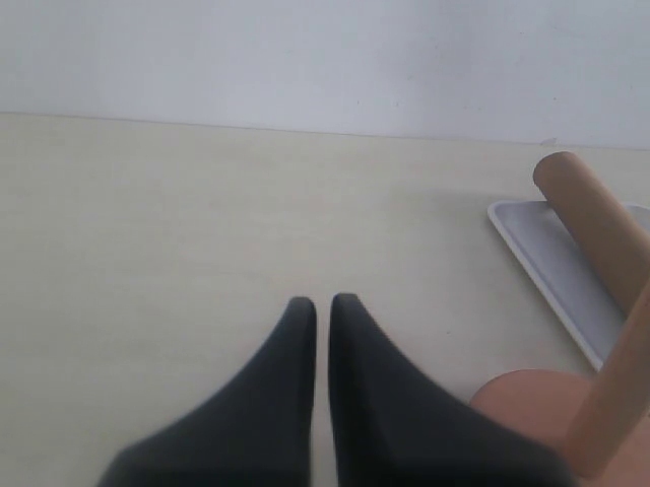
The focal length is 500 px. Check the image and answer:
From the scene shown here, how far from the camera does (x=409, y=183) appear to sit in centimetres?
57.5

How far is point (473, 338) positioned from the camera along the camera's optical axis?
37.5 cm

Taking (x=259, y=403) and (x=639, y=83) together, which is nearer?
(x=259, y=403)

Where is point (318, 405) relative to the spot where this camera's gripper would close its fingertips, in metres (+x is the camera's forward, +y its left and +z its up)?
(0.197, 0.005, -0.084)

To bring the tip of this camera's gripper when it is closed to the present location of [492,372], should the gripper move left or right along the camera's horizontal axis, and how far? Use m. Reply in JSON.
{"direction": "right", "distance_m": 0.115}

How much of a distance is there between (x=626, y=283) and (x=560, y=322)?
57mm

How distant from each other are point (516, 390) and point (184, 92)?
505 millimetres

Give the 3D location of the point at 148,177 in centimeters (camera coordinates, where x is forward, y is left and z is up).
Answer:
(53.5, 18.6, 4.7)

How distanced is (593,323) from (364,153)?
13.01 inches

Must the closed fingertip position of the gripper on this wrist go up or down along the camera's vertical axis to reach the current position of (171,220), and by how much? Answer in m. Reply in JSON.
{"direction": "up", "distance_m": 0.032}

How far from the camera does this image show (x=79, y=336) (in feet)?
1.134

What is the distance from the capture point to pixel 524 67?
62.9cm

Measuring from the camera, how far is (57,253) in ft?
1.372

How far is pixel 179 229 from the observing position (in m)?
0.460

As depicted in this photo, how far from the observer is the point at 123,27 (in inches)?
22.84

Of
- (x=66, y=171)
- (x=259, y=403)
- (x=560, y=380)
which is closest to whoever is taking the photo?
(x=259, y=403)

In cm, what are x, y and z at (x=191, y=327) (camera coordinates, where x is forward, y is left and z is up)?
(36.0, 9.5, -7.6)

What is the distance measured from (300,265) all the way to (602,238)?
9.99 inches

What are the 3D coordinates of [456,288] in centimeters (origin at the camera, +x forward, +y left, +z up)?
(42.2, -11.2, -5.7)

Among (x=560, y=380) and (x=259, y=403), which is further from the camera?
(x=560, y=380)

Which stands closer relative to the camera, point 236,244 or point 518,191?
point 236,244

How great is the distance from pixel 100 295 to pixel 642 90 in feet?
2.240

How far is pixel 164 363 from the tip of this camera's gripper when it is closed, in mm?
245

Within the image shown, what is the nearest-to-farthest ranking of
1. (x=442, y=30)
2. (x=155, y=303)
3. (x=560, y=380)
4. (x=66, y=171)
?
1. (x=560, y=380)
2. (x=155, y=303)
3. (x=66, y=171)
4. (x=442, y=30)

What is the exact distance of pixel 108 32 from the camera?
583mm

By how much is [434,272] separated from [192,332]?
21.0 centimetres

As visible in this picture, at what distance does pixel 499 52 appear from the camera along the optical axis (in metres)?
0.616
